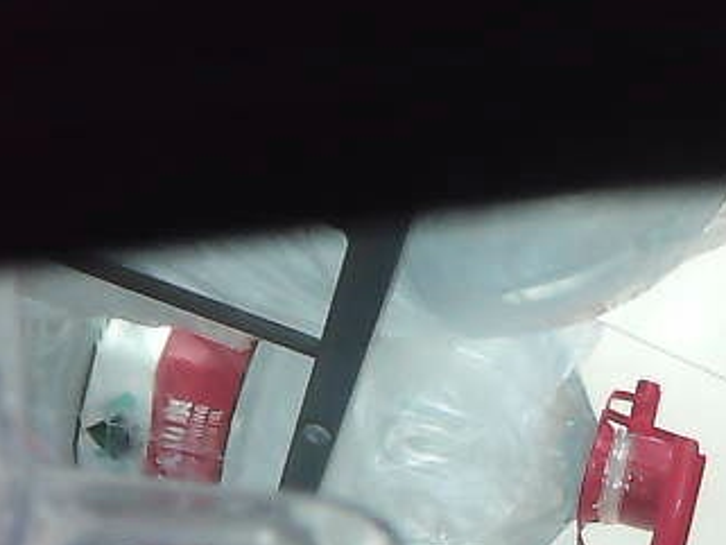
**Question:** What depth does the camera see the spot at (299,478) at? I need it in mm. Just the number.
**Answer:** 502

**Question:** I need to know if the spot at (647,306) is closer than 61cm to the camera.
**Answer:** No.

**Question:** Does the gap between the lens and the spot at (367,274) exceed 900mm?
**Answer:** No.

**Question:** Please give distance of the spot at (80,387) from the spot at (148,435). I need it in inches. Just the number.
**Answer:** 2.1

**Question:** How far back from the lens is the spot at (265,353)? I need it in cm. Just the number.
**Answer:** 64.3

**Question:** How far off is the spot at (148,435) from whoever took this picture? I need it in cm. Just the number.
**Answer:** 67.7

